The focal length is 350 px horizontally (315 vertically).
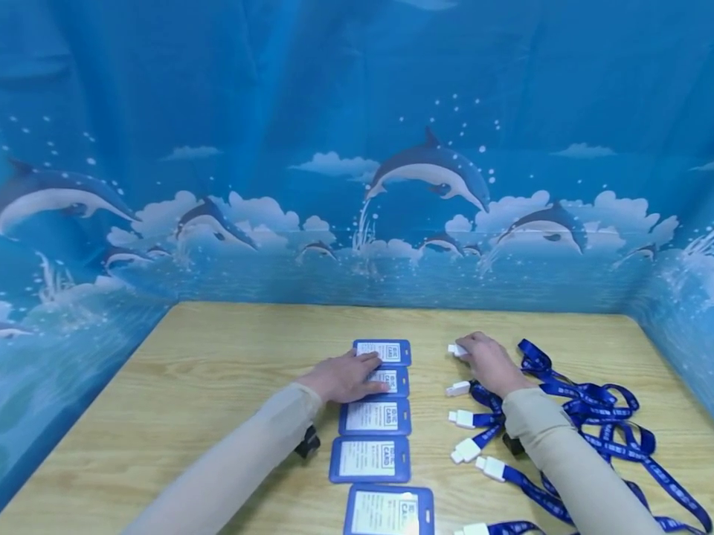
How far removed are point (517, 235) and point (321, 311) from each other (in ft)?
1.417

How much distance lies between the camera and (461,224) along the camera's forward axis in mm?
586

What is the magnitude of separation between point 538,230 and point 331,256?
0.373 m

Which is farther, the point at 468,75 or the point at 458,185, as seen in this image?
the point at 458,185

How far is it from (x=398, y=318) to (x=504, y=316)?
0.756 ft

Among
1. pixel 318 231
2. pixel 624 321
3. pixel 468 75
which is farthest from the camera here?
pixel 624 321

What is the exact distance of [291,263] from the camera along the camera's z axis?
697mm

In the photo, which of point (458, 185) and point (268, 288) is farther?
point (268, 288)

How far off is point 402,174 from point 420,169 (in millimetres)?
29

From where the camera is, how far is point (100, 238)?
62.4 centimetres

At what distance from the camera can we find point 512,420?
45.0cm

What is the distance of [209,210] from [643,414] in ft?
2.671

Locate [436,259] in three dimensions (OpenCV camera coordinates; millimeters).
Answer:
(148, -16, 650)

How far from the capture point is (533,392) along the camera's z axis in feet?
1.502

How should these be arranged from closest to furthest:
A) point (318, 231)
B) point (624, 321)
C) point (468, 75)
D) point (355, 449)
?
point (468, 75) < point (355, 449) < point (318, 231) < point (624, 321)

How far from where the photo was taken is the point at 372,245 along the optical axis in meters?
0.636

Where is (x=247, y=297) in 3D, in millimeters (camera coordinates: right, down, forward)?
(-236, 72, 789)

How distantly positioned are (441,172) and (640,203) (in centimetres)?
32.5

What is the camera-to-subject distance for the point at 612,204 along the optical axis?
20.98 inches

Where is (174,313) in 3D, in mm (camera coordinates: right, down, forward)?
(-382, 108, 783)

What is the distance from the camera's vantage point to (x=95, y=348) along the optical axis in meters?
0.650

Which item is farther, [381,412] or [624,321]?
[624,321]

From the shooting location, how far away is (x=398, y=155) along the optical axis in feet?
1.683
